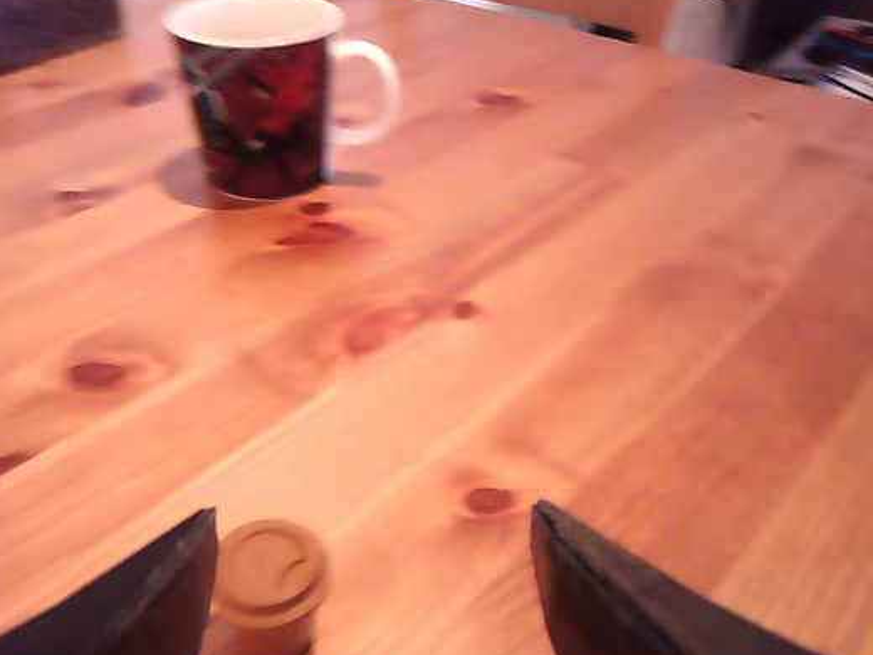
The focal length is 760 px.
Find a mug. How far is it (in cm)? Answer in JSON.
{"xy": [261, 89], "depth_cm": 34.9}
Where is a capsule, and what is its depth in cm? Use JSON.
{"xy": [269, 576], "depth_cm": 18.3}
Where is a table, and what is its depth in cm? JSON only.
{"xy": [605, 321], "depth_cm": 30.9}
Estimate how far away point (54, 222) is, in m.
0.38
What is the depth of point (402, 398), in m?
0.28
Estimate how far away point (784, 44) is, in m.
1.55
